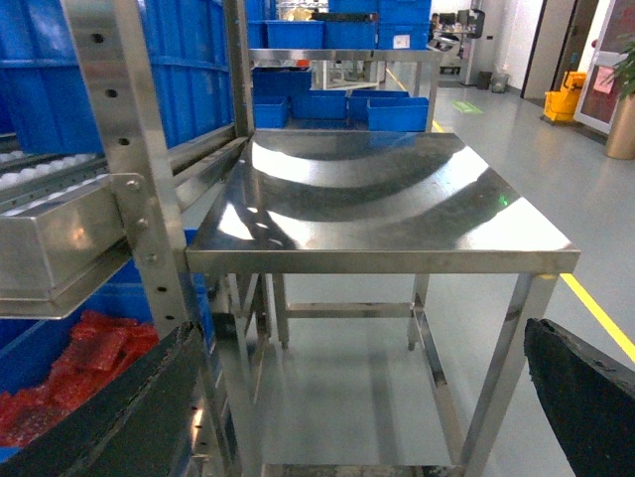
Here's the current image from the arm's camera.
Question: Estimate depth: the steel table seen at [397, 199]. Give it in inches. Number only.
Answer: 27.6

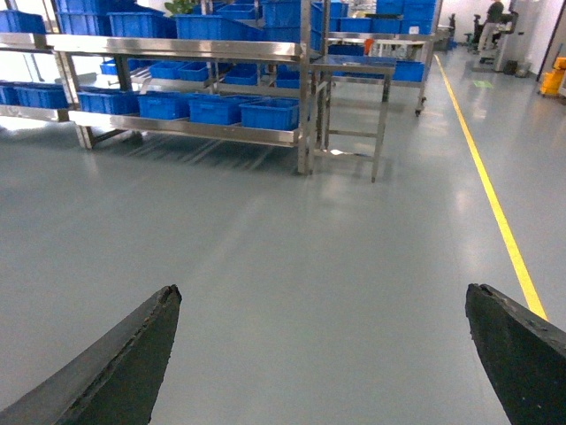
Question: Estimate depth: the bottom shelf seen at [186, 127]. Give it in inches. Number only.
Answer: 100.5

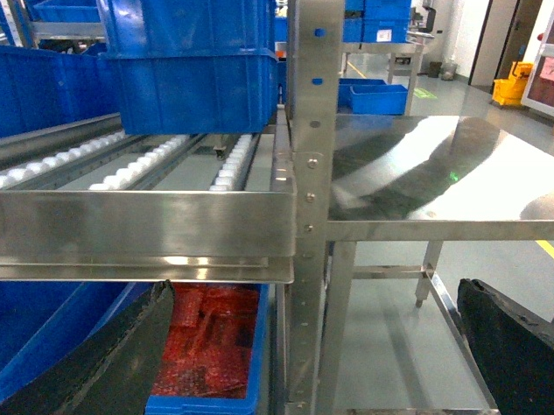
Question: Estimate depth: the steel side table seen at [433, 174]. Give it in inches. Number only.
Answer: 27.4

